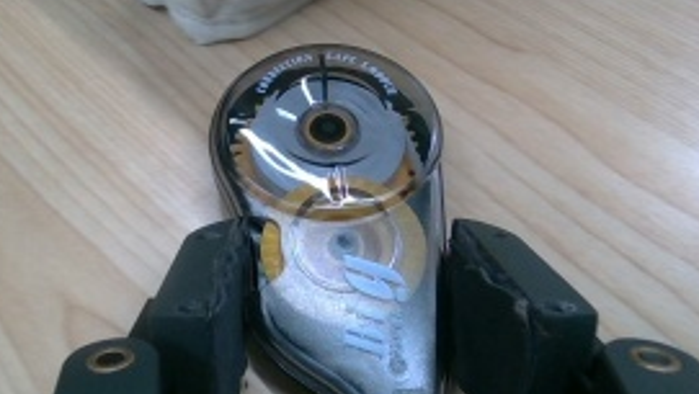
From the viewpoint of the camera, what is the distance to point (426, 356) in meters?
0.082

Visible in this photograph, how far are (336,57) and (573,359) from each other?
6.8 cm

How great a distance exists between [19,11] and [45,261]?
87 millimetres

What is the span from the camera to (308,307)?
8.5 centimetres

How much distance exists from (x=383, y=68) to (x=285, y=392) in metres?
0.062

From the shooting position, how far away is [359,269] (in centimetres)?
8.7

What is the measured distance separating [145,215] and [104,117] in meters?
0.033

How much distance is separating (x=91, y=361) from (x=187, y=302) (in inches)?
0.51

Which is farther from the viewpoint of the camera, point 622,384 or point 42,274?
point 42,274

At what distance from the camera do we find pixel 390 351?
8.1 centimetres

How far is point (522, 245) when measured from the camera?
8.7cm

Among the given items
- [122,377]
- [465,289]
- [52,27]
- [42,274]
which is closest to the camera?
[122,377]

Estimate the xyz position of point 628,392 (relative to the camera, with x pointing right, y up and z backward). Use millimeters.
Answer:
(30, -21, -62)

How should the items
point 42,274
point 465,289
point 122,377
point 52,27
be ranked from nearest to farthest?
point 122,377
point 465,289
point 42,274
point 52,27

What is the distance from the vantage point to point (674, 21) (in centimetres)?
17.2

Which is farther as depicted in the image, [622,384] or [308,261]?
[308,261]

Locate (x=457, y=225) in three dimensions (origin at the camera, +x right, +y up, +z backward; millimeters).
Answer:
(18, -5, -95)

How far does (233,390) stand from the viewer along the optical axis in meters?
0.075

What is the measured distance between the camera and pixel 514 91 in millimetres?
152

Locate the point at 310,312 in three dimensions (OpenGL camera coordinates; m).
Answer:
(-0.006, -0.018, -0.084)

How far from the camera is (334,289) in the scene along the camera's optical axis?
8.6cm
